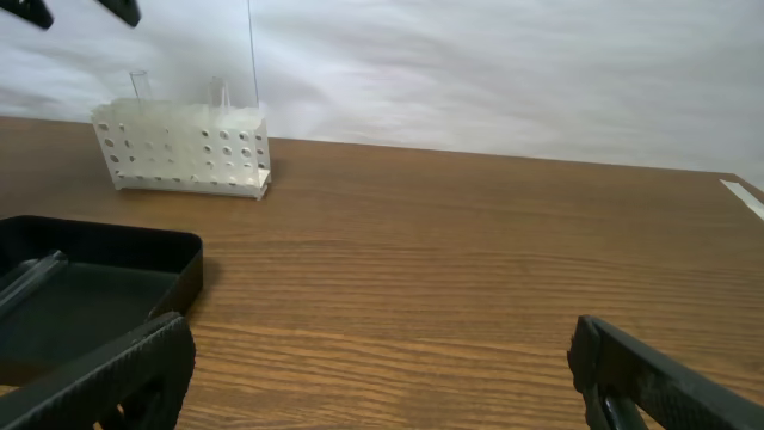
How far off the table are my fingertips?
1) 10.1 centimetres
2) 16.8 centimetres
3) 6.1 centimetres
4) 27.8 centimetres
2
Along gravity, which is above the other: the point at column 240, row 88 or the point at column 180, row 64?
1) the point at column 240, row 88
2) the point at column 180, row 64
2
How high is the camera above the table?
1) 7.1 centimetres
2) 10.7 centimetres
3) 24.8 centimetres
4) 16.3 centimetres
3
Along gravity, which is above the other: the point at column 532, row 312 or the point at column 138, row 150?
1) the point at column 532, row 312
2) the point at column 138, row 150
2
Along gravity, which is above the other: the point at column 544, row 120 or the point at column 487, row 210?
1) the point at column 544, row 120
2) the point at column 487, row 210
1
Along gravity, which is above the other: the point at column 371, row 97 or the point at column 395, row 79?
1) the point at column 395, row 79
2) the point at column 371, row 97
1
